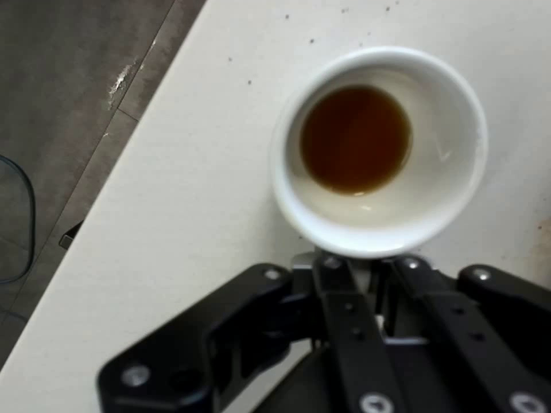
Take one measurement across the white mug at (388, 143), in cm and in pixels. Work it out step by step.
Actual size ≈ 6.5 cm
Endpoints: (295, 228), (462, 76)
Size in the image = √((462 − 295)² + (228 − 76)²) = 226 px
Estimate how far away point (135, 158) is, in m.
0.172
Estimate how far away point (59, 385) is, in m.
0.204
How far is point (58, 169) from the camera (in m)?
1.041
